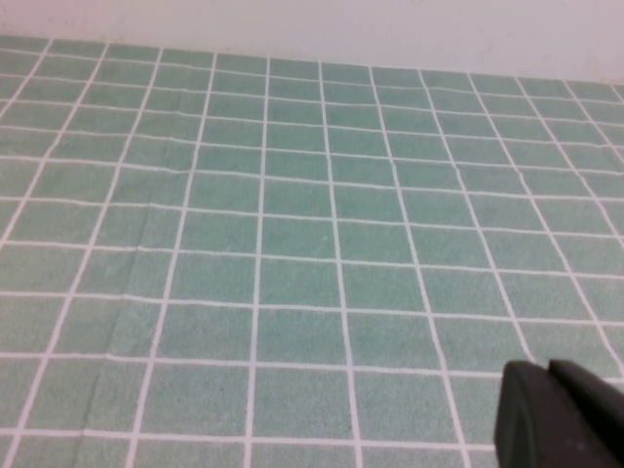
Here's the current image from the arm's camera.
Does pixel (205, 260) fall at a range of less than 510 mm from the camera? Yes.
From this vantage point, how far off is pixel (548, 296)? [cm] 34.7 cm.
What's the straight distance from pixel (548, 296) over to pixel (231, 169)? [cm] 21.8 cm.
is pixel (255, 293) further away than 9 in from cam Yes.
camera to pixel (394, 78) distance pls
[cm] 54.2 cm.
